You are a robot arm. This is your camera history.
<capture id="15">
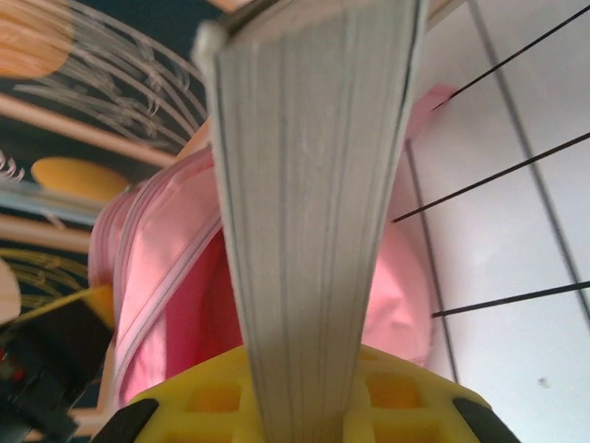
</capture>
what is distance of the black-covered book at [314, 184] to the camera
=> about 43 mm
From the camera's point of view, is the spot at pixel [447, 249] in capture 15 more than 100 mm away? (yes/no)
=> yes
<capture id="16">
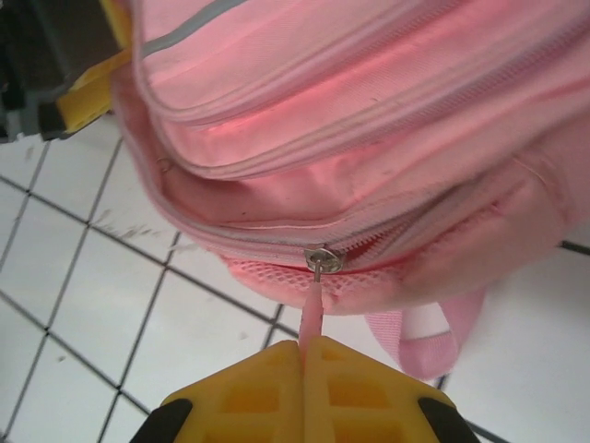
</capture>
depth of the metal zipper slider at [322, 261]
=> about 133 mm
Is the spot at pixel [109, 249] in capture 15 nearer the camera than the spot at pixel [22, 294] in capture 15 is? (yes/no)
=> yes
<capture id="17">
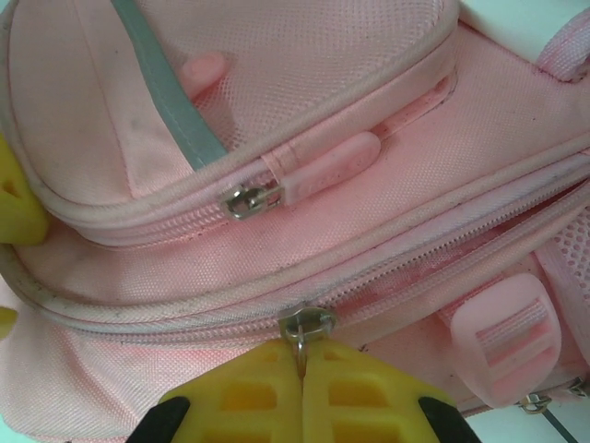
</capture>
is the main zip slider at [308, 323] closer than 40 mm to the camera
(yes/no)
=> no
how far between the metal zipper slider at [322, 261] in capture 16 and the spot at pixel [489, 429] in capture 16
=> about 128 mm
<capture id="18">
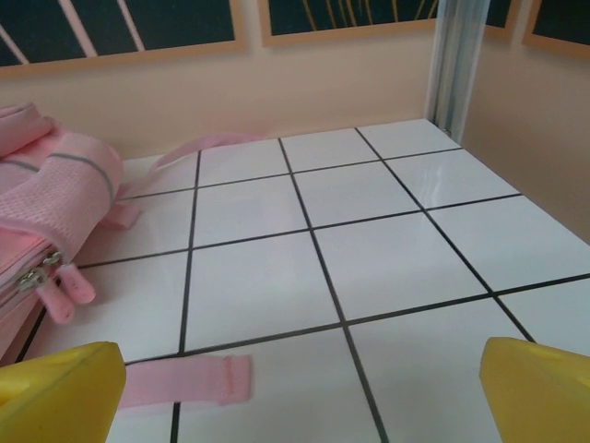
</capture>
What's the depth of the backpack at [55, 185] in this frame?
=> about 234 mm
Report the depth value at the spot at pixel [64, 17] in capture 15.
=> about 415 mm
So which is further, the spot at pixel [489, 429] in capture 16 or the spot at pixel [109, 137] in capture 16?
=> the spot at pixel [109, 137] in capture 16
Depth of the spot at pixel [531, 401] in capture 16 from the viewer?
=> about 170 mm
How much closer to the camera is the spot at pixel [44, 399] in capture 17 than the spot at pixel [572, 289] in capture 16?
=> 69 mm
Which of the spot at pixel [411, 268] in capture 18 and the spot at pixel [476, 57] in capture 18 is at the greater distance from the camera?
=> the spot at pixel [476, 57] in capture 18
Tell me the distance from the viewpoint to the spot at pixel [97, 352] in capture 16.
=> about 288 mm
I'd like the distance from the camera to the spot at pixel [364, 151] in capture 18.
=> about 415 mm
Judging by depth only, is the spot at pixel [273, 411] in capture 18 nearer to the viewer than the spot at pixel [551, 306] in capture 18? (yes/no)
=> yes
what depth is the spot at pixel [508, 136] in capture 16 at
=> about 109 mm
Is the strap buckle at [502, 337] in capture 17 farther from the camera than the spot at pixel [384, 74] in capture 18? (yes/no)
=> no
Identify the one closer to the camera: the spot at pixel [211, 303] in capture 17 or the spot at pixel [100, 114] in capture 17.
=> the spot at pixel [211, 303] in capture 17
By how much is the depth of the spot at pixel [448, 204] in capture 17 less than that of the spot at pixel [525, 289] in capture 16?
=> 94 mm
